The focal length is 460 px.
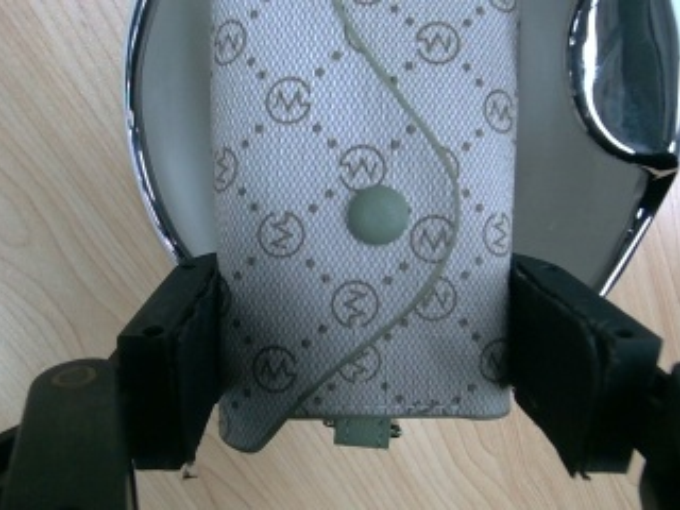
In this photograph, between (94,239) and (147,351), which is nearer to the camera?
(147,351)

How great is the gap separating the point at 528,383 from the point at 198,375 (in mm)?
55

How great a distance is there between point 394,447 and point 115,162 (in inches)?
7.42

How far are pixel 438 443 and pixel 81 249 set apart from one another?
0.653ft

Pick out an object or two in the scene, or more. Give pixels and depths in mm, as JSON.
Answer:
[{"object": "grey patterned pouch", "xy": [341, 128], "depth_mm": 73}]

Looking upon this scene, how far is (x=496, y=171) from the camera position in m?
0.078

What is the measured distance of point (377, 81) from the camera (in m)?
0.073

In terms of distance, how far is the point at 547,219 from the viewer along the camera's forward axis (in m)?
0.122

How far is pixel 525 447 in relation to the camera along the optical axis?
10.75 inches

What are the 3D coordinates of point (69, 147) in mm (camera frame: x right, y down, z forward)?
(-96, -38, 159)

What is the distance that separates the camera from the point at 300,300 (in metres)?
0.074

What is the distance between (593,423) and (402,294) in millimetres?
32

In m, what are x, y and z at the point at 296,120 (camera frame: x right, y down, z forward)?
(-0.007, -0.021, 0.073)

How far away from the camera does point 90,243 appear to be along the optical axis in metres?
0.169

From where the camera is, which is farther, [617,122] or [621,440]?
[617,122]

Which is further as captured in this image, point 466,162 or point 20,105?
point 20,105

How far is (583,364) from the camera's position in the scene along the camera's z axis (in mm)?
67

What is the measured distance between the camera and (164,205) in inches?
4.37
